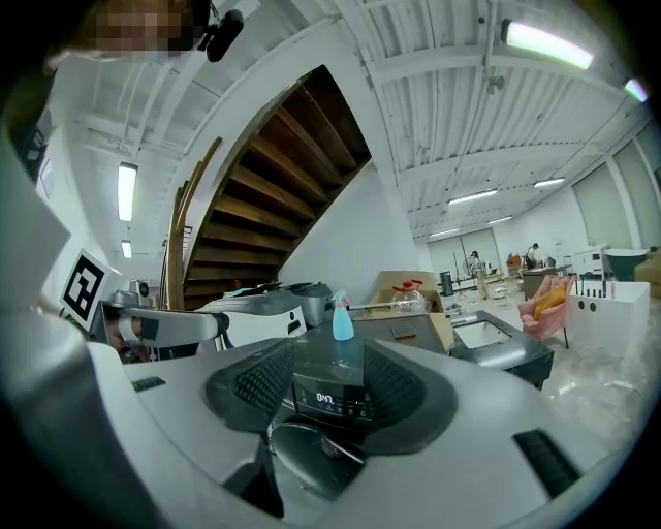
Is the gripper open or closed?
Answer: The gripper is open.
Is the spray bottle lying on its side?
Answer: No, it is upright.
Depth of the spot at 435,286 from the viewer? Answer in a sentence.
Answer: The distance from the camera to the spot at 435,286 is 1.36 m.
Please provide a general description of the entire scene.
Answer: A wide-angle view shows a gripper with two dark, textured fingers in front of a dark counter or appliance that has a lit digital readout and a blue spray bottle on top. A wooden staircase rises behind it, and to the right is a bright, open room with a pink chair, a sink, white furniture and assorted equipment. The room has white walls and a white ceiling with long, bright lights.
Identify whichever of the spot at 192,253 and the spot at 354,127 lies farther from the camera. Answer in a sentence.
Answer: Of the pair the spot at 192,253 and the spot at 354,127, the one farther out is the spot at 354,127.
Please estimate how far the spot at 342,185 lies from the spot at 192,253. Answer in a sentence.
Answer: The real-world distance between the spot at 342,185 and the spot at 192,253 is approximately 1.82 m.
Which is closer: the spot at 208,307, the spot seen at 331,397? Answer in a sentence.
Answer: Between the spot at 208,307 and the spot seen at 331,397, the one more in the foreground is the spot seen at 331,397.
